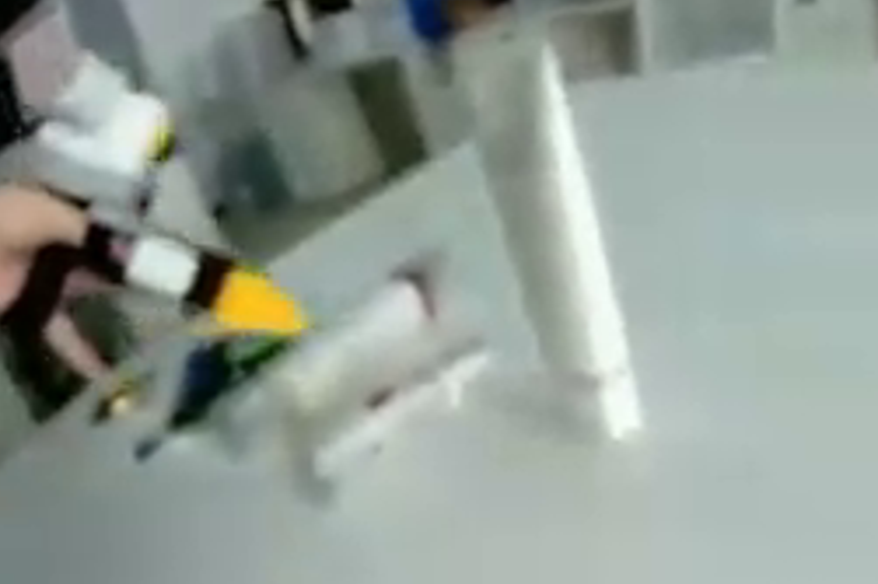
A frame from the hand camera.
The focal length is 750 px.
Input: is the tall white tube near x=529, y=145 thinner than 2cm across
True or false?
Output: false
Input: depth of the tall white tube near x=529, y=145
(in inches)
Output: approximately 11.3in
